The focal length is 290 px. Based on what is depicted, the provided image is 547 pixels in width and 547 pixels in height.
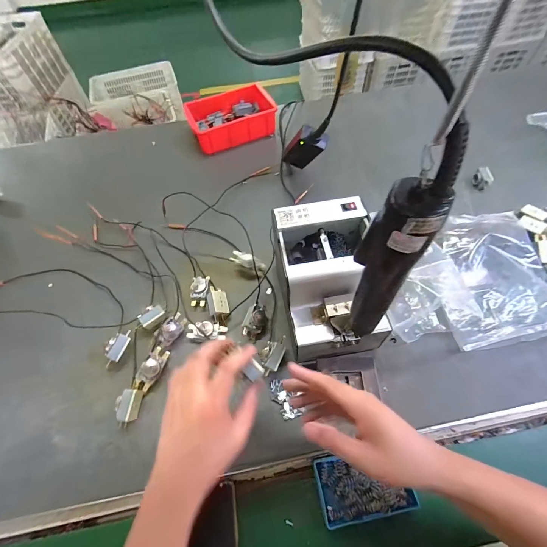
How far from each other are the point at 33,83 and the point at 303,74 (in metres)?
1.533

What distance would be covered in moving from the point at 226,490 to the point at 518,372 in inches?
17.06

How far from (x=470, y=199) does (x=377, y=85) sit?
1.559 meters

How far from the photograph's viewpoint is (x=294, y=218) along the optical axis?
15.32 inches

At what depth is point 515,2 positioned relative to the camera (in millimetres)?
1480

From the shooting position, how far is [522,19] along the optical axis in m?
1.462

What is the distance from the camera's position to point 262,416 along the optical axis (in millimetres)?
395

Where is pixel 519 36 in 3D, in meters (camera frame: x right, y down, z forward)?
(1.279, -1.236, 1.507)

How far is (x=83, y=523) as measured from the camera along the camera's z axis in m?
0.382

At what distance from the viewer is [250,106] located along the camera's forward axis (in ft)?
2.404

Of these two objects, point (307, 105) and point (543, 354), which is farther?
point (307, 105)

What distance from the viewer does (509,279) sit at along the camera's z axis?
473mm

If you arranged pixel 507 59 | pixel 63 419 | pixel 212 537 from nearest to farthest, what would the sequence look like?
pixel 212 537 < pixel 63 419 < pixel 507 59

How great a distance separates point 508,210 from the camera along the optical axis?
21.04 inches

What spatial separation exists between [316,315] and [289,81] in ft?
7.087

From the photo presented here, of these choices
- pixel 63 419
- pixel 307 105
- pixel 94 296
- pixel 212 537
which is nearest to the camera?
pixel 212 537

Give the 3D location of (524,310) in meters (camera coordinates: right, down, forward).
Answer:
(0.347, 0.051, 0.401)

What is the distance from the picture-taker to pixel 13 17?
5.251 feet

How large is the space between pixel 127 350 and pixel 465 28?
2180 mm

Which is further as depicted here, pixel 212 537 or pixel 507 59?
pixel 507 59

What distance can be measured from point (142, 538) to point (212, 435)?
0.103m

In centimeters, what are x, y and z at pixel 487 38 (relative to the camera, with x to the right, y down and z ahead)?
(118.6, -130.2, 160.4)

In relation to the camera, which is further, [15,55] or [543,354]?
[15,55]
